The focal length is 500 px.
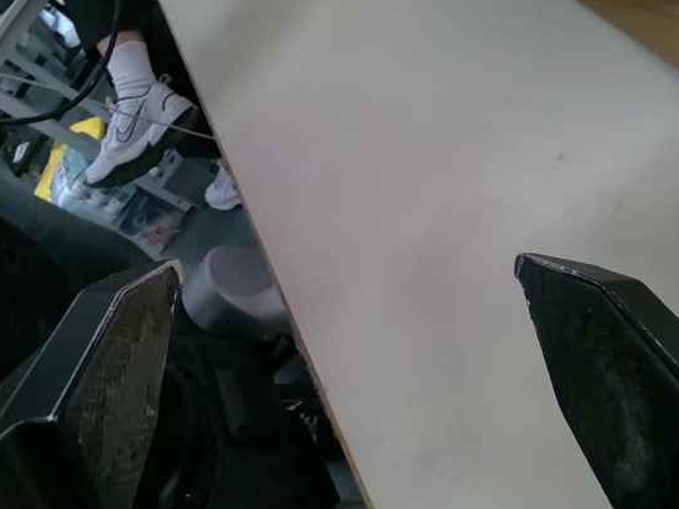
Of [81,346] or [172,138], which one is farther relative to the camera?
[172,138]

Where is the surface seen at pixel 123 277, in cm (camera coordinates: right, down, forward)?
(-3.7, 0.4, 8.4)

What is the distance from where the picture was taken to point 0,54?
968 millimetres

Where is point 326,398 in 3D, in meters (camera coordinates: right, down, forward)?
(-0.006, 0.059, 0.205)

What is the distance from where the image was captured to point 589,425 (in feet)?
0.267

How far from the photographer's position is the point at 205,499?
0.275m

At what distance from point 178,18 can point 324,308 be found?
1.119 ft

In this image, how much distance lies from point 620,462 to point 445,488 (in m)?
0.098

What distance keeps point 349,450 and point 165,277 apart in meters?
0.122

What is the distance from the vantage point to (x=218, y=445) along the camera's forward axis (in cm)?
29.5

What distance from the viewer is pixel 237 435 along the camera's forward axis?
0.310 m

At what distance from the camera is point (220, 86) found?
1.143ft

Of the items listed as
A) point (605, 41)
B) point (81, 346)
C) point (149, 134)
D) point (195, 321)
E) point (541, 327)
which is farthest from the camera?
point (149, 134)

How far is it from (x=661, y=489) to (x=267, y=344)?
36.6 cm

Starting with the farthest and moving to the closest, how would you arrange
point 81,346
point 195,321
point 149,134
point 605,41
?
point 149,134 → point 195,321 → point 605,41 → point 81,346

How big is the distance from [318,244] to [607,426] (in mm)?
176

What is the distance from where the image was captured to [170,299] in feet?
0.327

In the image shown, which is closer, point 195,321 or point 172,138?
point 195,321

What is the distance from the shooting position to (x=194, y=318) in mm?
406

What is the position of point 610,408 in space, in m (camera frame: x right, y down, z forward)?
(0.040, 0.023, 0.076)

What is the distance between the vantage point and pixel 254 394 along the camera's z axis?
35.1 cm

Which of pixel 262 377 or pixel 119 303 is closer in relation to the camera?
pixel 119 303

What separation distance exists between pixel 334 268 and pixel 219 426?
0.142m
